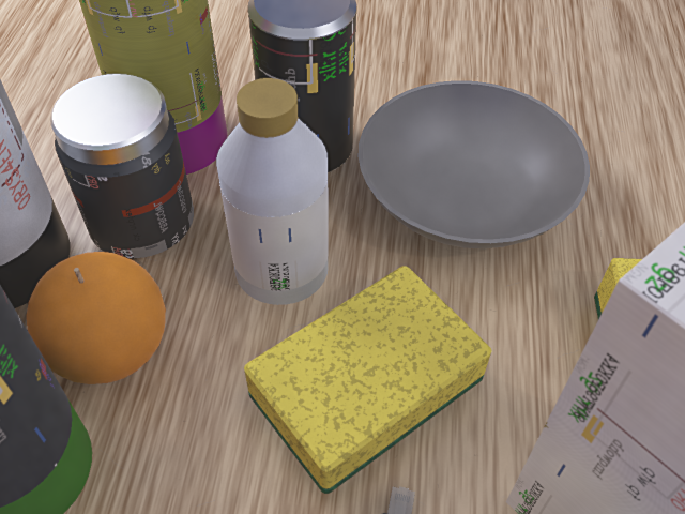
Query: which one is more distant the sponge at column 365, row 376 or the bowl at column 473, row 164
Result: the bowl
Query: I'd like the distance from the camera to point column 360, row 156.
Result: 48.3 cm
Query: Find the distance between the can at column 310, row 63 and the camera.
Result: 44.6 cm
Query: The jar at column 123, row 164 closer than 20 cm to the lens? (yes/no)
Result: no
Query: Camera distance of point column 414, row 364?
Result: 39.7 cm
